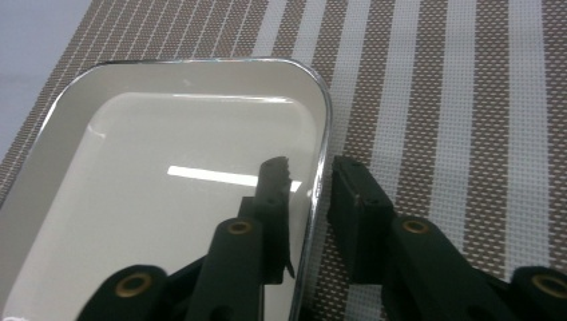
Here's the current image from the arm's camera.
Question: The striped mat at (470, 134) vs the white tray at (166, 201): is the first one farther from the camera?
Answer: nope

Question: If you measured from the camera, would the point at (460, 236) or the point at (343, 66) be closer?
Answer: the point at (460, 236)

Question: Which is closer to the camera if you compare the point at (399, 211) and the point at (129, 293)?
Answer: the point at (129, 293)

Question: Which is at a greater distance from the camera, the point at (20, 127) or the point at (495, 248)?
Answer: the point at (20, 127)

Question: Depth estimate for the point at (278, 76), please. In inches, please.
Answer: 4.9 inches

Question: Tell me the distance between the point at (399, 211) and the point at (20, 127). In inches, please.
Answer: 9.2 inches

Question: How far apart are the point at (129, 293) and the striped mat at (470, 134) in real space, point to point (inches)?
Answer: 4.6 inches

